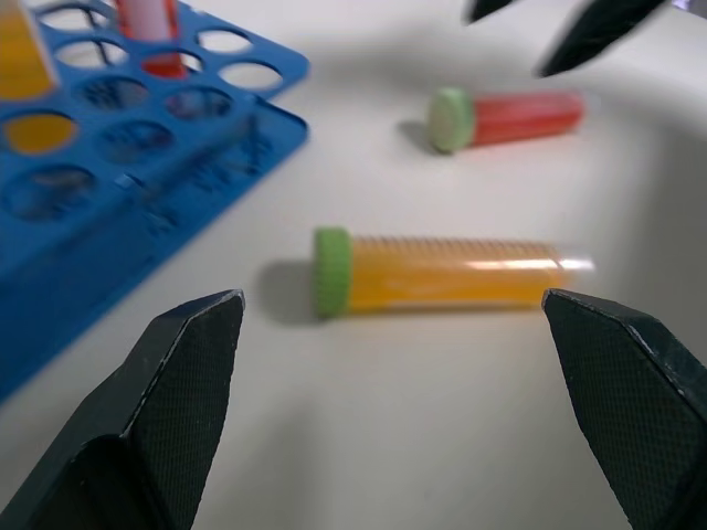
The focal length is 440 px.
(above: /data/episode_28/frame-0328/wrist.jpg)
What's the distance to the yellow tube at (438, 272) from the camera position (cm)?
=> 16.9 cm
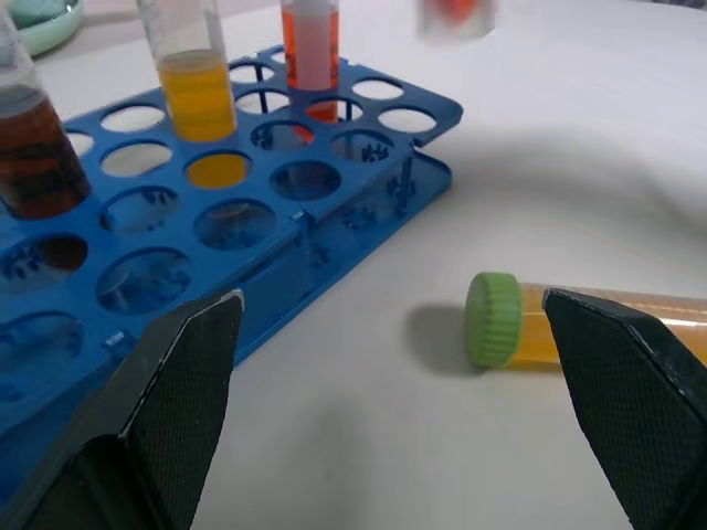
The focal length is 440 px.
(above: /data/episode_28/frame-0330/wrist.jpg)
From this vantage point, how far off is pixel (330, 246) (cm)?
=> 20.4 cm
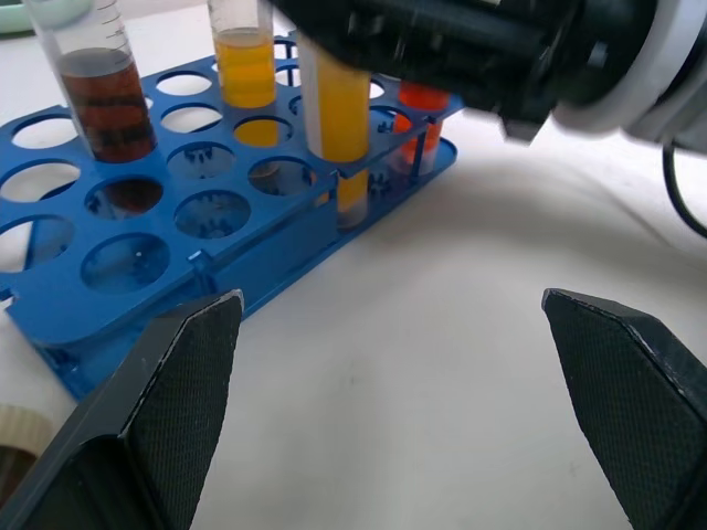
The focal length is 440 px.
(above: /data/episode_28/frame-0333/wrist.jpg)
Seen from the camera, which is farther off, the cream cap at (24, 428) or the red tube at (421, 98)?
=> the red tube
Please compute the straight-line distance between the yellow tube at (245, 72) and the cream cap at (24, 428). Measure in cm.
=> 16.9 cm
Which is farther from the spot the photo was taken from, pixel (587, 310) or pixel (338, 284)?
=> pixel (338, 284)
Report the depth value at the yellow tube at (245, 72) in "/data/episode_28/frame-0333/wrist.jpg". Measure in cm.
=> 20.8 cm
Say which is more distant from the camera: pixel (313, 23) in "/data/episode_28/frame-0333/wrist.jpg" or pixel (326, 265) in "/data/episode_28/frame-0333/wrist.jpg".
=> pixel (326, 265) in "/data/episode_28/frame-0333/wrist.jpg"
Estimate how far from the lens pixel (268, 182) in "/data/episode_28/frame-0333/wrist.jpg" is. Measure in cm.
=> 19.4 cm
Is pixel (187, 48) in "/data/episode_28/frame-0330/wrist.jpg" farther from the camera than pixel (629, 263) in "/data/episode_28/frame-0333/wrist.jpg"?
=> no
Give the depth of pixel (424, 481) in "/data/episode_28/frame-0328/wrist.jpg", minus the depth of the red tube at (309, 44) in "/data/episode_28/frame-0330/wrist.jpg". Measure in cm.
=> -7.7 cm
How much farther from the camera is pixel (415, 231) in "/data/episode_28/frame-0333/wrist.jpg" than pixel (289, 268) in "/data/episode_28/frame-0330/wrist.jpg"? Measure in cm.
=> 6.5 cm
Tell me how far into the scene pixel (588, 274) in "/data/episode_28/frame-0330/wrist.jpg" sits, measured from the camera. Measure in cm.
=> 19.8 cm
